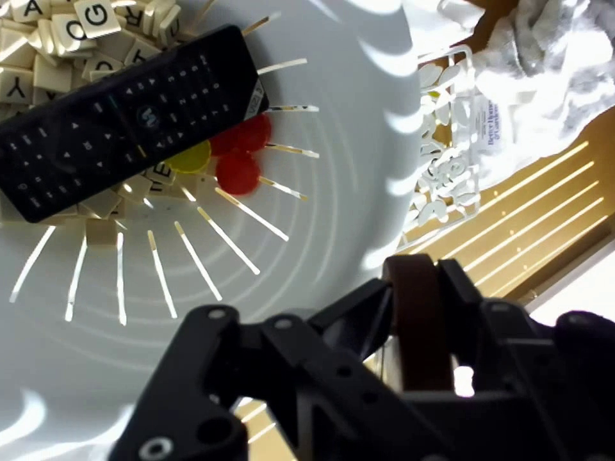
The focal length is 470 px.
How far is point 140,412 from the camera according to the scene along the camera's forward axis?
0.090 metres

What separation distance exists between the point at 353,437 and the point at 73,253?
0.264 meters

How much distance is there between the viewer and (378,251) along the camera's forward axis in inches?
9.75

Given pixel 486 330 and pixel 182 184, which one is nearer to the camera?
pixel 486 330

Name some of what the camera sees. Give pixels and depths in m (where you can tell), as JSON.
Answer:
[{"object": "round yellow disc", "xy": [191, 159], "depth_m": 0.301}, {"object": "black plastic remote control", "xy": [123, 124]}]

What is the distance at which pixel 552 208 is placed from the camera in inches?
20.40

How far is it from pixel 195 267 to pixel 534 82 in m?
0.324

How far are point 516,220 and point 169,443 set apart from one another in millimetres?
488

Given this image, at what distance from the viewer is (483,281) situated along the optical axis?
1.660ft

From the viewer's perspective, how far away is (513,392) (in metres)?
0.095

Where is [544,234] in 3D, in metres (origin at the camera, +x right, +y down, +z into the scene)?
(0.270, 0.004, 0.525)

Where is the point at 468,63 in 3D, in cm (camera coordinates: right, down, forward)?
(13.5, -14.0, 38.9)

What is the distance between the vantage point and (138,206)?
305mm

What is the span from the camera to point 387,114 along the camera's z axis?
0.222 meters

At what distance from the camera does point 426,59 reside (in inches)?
14.40

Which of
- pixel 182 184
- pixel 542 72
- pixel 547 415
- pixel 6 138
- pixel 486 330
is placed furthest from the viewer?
pixel 542 72

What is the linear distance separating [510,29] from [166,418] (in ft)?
1.418

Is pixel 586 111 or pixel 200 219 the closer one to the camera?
pixel 200 219
